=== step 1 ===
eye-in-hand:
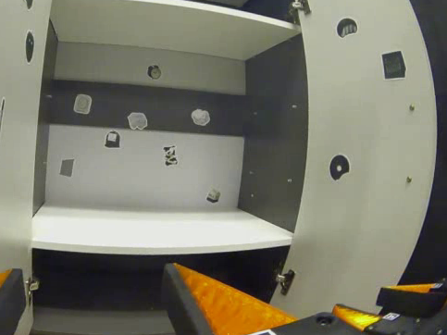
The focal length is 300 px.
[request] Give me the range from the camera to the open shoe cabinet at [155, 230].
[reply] 0.523 m
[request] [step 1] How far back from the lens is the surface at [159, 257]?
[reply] 0.713 m
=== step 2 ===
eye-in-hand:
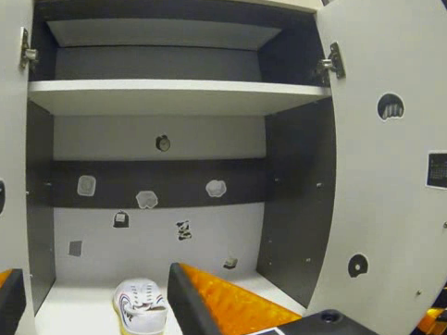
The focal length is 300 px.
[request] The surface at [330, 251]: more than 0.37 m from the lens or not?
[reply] yes
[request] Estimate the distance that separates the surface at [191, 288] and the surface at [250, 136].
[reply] 0.625 m
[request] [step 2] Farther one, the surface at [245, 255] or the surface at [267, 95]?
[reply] the surface at [245, 255]
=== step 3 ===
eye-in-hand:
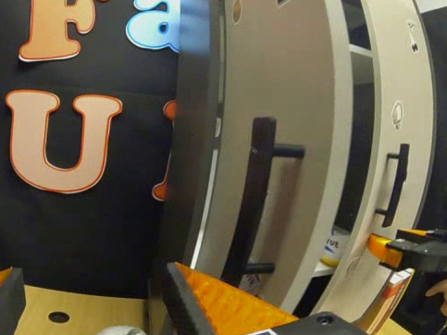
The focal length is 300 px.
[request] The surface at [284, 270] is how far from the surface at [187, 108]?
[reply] 0.433 m
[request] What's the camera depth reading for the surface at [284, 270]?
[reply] 0.211 m
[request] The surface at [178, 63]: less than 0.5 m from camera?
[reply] no
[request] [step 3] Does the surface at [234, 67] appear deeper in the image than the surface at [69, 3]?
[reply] no
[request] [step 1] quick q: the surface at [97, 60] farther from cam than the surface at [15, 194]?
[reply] yes
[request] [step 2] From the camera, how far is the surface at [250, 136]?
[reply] 0.734 m
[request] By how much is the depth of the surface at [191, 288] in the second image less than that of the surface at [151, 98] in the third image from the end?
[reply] 0.575 m
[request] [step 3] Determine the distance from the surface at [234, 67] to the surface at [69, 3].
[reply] 0.651 m
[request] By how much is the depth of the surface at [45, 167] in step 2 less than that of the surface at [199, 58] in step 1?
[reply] 0.249 m
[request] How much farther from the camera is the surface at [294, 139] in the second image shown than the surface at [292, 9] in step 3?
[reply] 0.421 m
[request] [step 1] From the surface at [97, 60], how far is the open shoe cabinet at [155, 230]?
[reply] 0.480 m
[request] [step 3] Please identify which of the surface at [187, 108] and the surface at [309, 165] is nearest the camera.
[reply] the surface at [309, 165]
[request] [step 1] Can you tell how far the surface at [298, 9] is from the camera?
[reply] 0.539 m
